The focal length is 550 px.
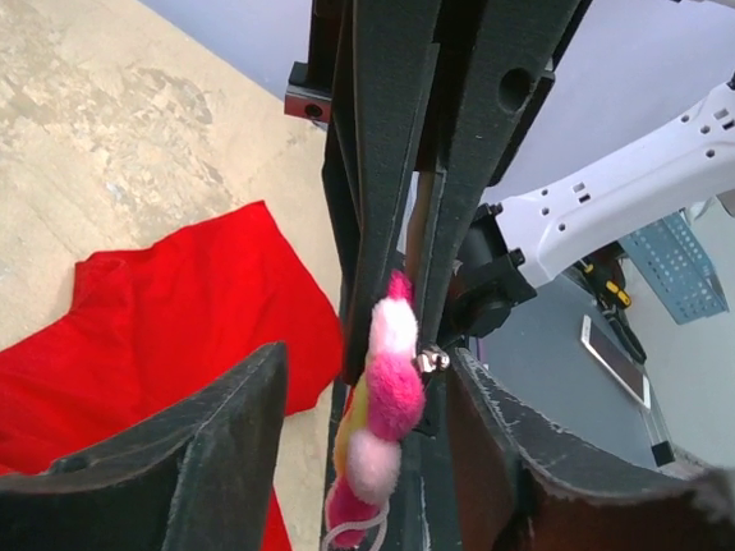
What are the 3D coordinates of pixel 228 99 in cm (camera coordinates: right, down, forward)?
(-14.1, -17.9, 56.2)

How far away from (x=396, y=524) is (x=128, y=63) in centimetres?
44.8

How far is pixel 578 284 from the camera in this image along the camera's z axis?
912 mm

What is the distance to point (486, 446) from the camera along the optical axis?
84mm

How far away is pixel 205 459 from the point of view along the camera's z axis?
0.083m

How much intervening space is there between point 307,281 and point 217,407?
1.291ft

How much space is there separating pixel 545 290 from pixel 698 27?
387 millimetres

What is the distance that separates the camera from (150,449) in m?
0.080

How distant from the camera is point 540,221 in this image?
0.417 m

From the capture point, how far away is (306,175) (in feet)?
1.903

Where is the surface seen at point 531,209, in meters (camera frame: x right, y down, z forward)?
(0.128, -0.052, 0.424)

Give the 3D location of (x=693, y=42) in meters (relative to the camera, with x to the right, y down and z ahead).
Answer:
(0.360, -0.257, 0.583)

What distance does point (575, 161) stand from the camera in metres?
0.720

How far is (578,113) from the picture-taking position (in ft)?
2.192

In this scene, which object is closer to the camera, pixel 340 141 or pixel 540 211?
pixel 340 141

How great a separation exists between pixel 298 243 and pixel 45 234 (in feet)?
0.700

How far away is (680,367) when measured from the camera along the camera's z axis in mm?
2570

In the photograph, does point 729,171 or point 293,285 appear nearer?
point 729,171

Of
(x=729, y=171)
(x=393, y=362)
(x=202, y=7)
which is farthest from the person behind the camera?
(x=202, y=7)

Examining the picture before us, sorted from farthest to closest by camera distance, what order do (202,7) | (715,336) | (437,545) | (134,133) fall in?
1. (715,336)
2. (202,7)
3. (134,133)
4. (437,545)

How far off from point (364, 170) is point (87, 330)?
0.837ft

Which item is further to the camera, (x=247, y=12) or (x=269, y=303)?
(x=247, y=12)

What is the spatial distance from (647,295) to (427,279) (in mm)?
1126
